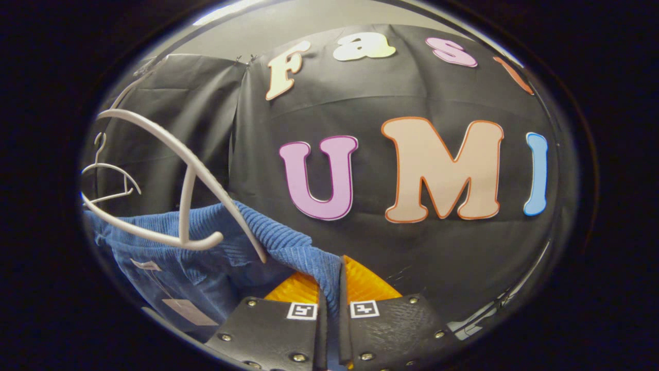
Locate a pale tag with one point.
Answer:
(188, 312)

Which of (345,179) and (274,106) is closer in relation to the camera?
(345,179)

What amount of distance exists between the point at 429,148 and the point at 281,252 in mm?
388

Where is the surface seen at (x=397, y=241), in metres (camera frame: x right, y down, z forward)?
(0.192, 0.170, 0.420)

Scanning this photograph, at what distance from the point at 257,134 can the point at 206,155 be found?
27.1 centimetres

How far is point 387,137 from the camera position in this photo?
0.366 m

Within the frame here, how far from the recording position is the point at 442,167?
32.7cm

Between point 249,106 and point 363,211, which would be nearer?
point 363,211

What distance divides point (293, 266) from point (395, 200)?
36.4cm

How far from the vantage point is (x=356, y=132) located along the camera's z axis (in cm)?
42.2

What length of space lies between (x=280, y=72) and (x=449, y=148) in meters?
0.766

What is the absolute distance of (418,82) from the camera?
0.320 m

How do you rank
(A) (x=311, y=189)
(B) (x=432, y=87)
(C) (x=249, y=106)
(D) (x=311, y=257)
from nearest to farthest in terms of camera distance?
(D) (x=311, y=257), (B) (x=432, y=87), (A) (x=311, y=189), (C) (x=249, y=106)

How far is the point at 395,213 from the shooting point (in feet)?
1.347

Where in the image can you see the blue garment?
(226, 247)

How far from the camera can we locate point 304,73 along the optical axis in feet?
1.615

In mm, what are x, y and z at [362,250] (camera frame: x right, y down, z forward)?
(99, 213, 470)

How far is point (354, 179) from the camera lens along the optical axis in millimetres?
450

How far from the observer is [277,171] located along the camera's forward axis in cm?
59.0
